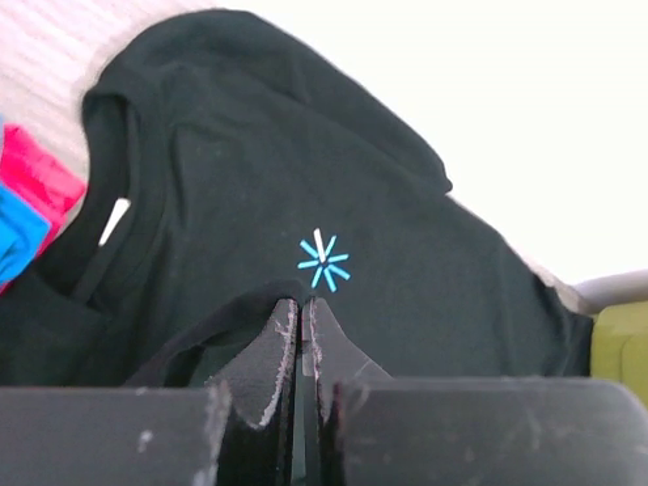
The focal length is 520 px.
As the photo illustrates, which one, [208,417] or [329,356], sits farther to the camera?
[329,356]

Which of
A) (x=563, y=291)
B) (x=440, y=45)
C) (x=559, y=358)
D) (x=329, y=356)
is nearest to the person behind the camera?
(x=329, y=356)

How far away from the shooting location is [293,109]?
43.1 cm

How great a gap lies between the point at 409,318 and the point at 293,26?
0.284 meters

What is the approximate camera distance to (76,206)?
0.329 meters

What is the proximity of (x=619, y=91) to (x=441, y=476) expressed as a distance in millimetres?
471

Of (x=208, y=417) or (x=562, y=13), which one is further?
(x=562, y=13)

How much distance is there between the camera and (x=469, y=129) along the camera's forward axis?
1.644 ft

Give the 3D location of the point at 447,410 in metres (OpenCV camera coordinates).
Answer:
(0.008, 0.011, 0.034)

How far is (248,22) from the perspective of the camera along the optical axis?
1.372ft

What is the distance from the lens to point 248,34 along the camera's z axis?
413 mm

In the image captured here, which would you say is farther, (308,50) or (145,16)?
(308,50)

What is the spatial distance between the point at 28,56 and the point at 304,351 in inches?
12.68

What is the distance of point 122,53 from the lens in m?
0.341

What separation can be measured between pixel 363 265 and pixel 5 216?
287mm

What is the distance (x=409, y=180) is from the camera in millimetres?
497

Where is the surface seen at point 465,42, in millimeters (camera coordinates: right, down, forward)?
(113, -161, 414)

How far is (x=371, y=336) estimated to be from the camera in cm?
45.8

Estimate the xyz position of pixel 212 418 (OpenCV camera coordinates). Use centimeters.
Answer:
(-0.7, 1.2, 3.4)

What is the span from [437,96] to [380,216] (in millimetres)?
122

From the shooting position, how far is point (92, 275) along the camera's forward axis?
1.016 ft

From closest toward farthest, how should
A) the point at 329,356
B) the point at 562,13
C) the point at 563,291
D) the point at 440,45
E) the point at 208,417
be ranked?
the point at 208,417, the point at 329,356, the point at 562,13, the point at 440,45, the point at 563,291

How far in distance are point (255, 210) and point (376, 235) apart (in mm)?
127
